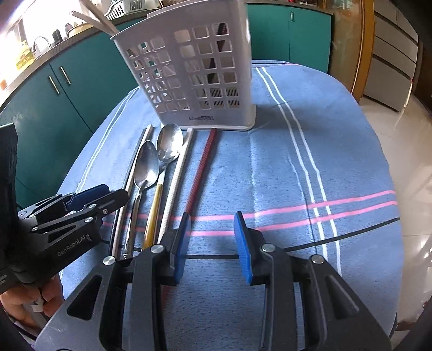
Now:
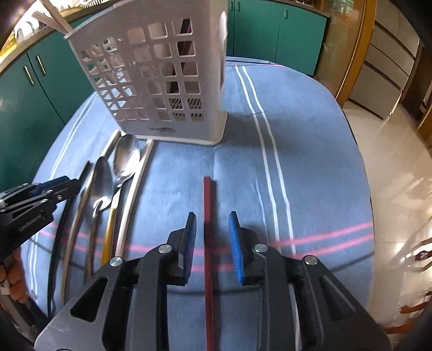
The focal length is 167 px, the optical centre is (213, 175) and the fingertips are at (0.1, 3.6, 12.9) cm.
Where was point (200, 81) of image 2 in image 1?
[237, 72]
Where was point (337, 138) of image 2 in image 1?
[354, 120]
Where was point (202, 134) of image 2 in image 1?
[238, 120]
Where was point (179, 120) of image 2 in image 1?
[218, 108]
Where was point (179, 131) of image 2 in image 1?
[217, 118]
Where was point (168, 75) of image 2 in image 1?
[209, 68]
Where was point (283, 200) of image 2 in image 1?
[314, 170]
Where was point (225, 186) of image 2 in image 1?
[262, 161]
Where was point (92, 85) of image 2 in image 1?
[136, 81]
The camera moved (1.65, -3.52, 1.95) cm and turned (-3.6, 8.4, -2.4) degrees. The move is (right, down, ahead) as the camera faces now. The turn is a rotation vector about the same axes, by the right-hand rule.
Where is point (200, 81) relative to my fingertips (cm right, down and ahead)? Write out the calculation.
In image 1: (237, 72)
Lens distortion: too large to triangulate
Estimated depth: about 11.3 cm
Right of the camera: about -1.0 cm
Down from the camera: about -7.2 cm
From the fingertips = (right, down, depth) - fingertips = (-1.0, -7.2, 11.3) - (0.1, 3.6, 12.9) = (-1.1, -10.8, -1.6) cm
Would closing now pinch that exact spot? no
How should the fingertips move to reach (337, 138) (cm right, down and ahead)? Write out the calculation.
In image 1: (354, 120)
Lens distortion: too large to triangulate
Estimated depth: about 18.7 cm
Right of the camera: about 17.8 cm
Down from the camera: about -5.4 cm
From the fingertips = (right, down, depth) - fingertips = (17.8, -5.4, 18.7) - (0.1, 3.6, 12.9) = (17.7, -9.0, 5.8) cm
Would closing now pinch that exact spot? no
